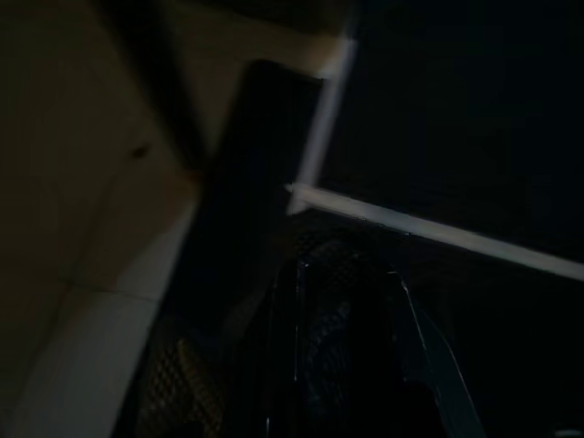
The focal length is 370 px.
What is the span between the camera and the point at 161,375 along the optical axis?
0.087m

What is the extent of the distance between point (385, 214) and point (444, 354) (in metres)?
0.666

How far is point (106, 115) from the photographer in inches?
30.42

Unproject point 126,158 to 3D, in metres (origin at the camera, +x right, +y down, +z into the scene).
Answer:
(-0.351, -0.125, 0.756)

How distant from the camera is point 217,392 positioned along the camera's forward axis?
83 millimetres

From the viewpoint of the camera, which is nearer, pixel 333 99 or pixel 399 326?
pixel 399 326

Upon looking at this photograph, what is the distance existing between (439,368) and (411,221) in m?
0.683

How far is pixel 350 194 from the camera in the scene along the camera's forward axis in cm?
72.4

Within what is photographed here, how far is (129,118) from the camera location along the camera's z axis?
30.31 inches

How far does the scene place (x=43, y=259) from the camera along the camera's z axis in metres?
0.722

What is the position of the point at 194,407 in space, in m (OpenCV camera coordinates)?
(-0.023, 0.042, 0.081)

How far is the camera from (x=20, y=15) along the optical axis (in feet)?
2.697

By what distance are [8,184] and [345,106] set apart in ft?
2.372

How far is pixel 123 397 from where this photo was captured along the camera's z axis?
23.44 inches

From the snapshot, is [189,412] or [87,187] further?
[87,187]

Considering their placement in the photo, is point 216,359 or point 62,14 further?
point 62,14

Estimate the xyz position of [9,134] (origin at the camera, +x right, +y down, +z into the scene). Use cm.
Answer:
(-60.4, -17.8, 76.8)

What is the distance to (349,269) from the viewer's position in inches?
3.69

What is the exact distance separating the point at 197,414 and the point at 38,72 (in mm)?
953

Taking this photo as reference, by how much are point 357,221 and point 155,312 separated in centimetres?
40.0

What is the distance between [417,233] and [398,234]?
3.8cm
